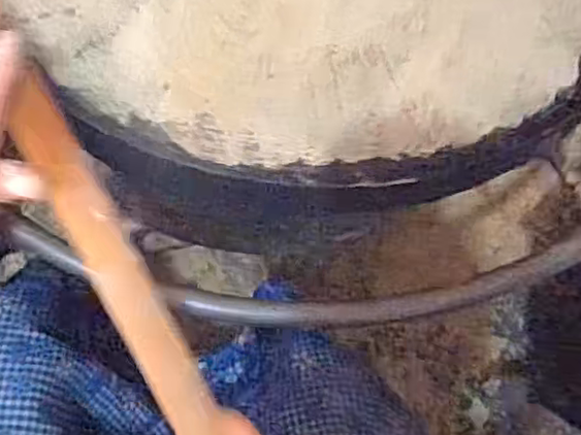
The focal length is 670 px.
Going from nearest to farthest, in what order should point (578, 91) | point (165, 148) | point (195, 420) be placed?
point (195, 420) → point (165, 148) → point (578, 91)

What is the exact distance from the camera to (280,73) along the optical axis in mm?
485

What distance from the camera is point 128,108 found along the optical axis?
1.494 feet

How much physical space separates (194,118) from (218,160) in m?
0.035

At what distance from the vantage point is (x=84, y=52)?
46.1cm

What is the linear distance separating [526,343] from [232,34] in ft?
2.375

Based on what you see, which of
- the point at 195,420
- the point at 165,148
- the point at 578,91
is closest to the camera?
the point at 195,420

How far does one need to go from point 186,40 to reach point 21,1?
0.128 meters

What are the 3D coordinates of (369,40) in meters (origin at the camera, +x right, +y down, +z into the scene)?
(0.057, -0.133, 0.501)

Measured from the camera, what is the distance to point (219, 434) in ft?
1.259

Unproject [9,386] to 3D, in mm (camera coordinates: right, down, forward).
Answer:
(-201, 120, 464)

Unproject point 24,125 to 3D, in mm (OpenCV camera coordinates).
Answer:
(-164, -57, 387)

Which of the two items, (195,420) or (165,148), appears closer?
(195,420)

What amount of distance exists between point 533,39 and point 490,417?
2.060ft

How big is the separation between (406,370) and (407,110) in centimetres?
58.0

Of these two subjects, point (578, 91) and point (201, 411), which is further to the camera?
point (578, 91)

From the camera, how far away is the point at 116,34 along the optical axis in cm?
47.0

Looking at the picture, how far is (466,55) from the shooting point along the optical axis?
1.684ft

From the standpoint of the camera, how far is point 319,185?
0.473m

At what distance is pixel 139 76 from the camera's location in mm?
465

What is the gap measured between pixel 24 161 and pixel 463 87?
317mm

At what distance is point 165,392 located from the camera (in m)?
0.383

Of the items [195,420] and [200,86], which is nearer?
[195,420]
